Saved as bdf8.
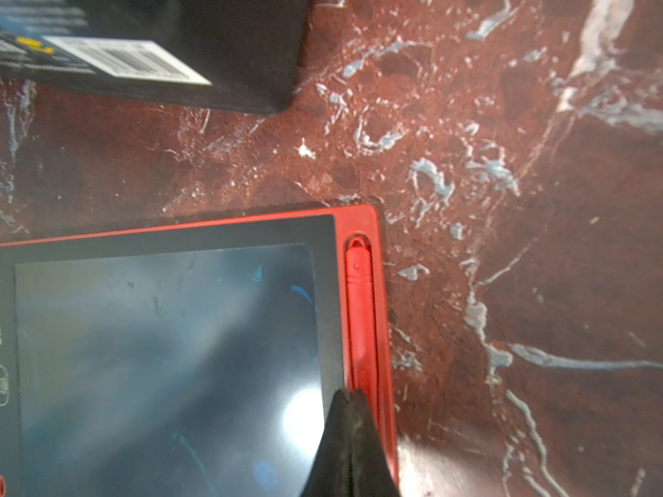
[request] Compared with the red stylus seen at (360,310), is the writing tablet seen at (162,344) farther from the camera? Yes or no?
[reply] Yes.
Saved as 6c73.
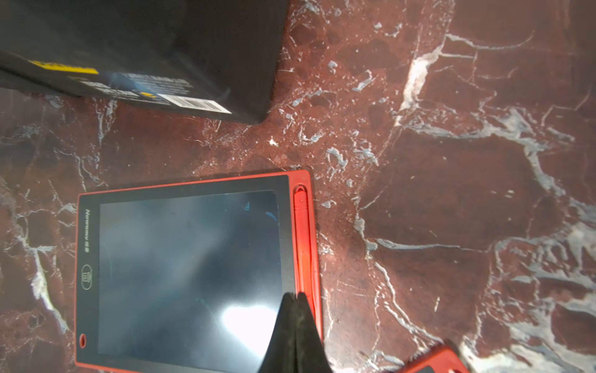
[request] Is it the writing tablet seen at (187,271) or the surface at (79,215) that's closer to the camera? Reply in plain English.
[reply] Comparing the writing tablet seen at (187,271) with the surface at (79,215), the nearer to the camera is the writing tablet seen at (187,271).
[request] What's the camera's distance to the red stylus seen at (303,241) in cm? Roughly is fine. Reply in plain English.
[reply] Measured from the camera, the red stylus seen at (303,241) is 14 cm away.
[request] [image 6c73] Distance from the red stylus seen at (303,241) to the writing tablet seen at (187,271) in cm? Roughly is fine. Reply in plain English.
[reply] As the crow flies, the writing tablet seen at (187,271) to the red stylus seen at (303,241) is 10 cm.
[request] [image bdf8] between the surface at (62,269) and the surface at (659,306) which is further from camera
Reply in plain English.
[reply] Of the surface at (62,269) and the surface at (659,306), the one farther from the camera is the surface at (62,269).
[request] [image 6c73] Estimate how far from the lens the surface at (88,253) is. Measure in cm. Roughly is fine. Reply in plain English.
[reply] The depth of the surface at (88,253) is 19 cm.
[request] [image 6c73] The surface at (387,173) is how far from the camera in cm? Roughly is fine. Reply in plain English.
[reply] Along the camera's viewing axis, the surface at (387,173) is 14 cm out.
